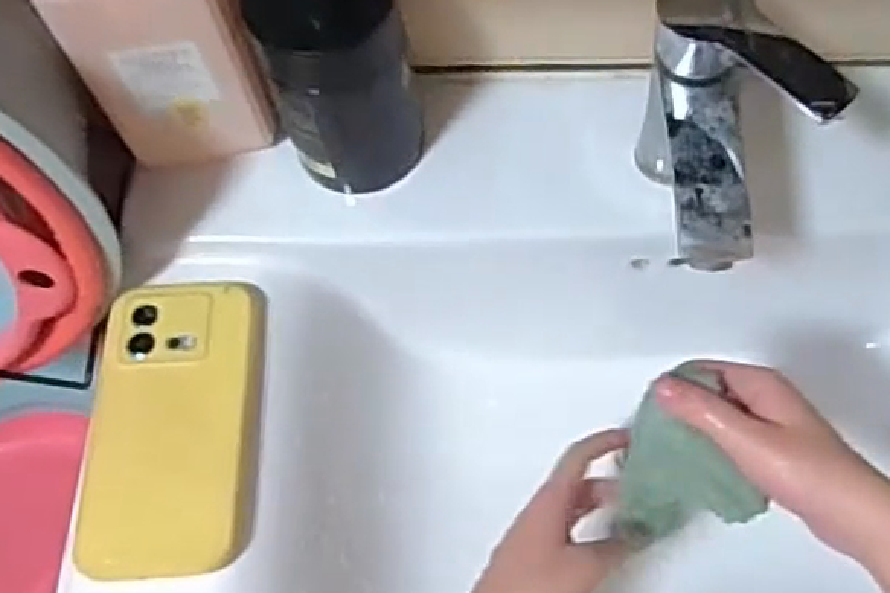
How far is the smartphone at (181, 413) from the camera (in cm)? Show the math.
Opposite edges: (186, 284), (156, 579)
Real span across the view ≈ 16.9 cm
Span in pixels = √((186 − 156)² + (579 − 284)²) = 297 px
Focal length ≈ 970 px
Distance = focal length × real span ÷ span in pixels = 970 × 16.9 ÷ 297 = 55.2 cm
